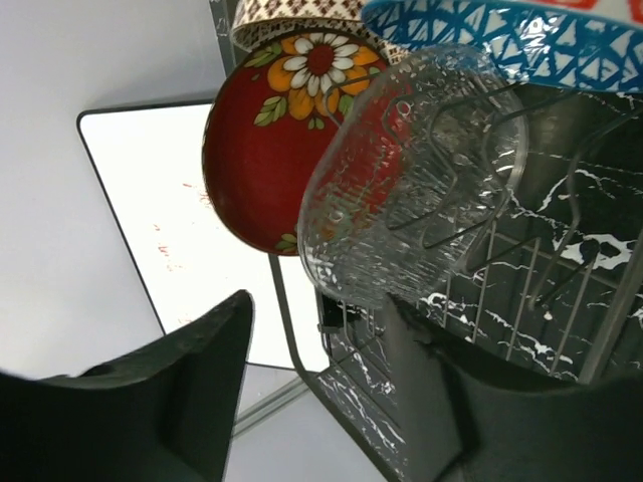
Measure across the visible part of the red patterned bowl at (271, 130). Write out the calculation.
Real span ≈ 14.0 cm
Edge pixels: (230, 230), (326, 30)
Span in pixels = √((326 - 230)² + (230 - 30)²) = 222 px
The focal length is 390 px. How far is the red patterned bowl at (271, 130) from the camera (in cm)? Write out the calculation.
Depth = focal length · real span / span in pixels = 390 · 14.0 / 222 = 24.6 cm
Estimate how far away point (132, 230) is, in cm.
56.3
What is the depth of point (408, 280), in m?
0.244
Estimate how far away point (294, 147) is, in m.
0.274
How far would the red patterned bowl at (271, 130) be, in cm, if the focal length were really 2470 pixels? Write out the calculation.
Depth = focal length · real span / span in pixels = 2470 · 14.0 / 222 = 155.8 cm
